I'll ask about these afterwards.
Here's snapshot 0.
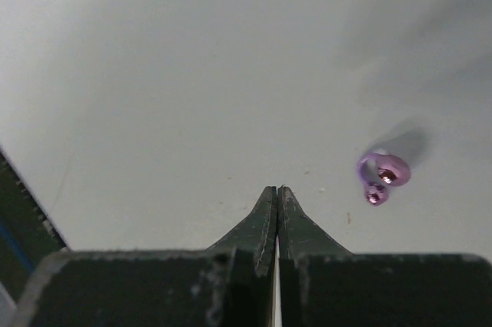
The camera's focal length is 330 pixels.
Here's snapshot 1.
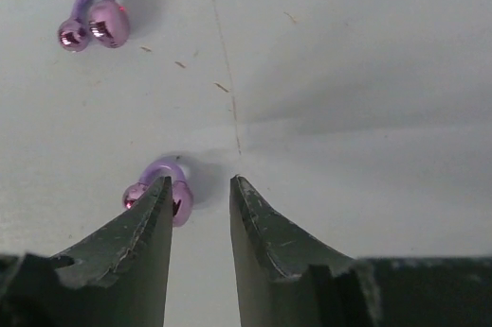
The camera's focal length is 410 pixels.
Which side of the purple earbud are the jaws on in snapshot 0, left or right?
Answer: left
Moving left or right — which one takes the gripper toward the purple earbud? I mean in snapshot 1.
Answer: left
